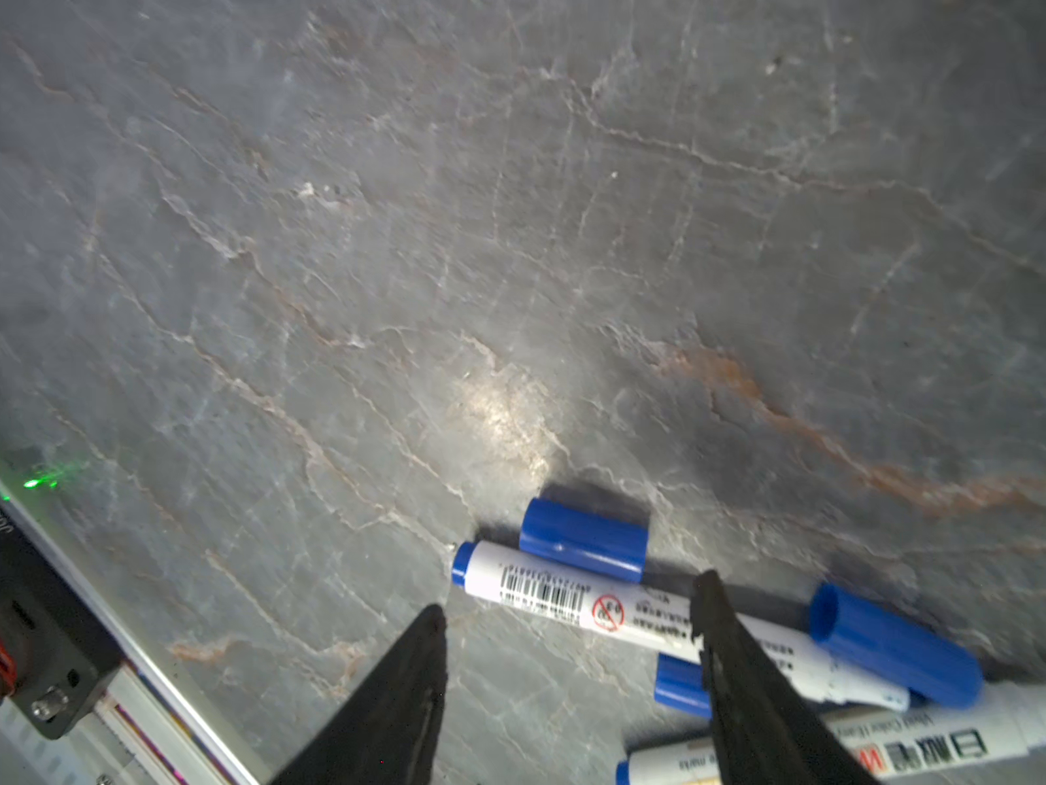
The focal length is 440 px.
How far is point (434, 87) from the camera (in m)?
0.12
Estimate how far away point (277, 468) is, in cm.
15.5
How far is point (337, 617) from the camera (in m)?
0.16
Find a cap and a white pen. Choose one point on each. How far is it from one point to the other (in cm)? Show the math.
Cap: pixel (874, 639), depth ≈ 10.5 cm
White pen: pixel (639, 614), depth ≈ 11.8 cm
Offset in the image plane ≈ 5.4 cm
Depth offset = 11.8 - 10.5 = 1.3 cm
Distance = sqrt(offset in the image plane^2 + depth offset^2) = sqrt(5.4^2 + 1.3^2) = 5.6 cm
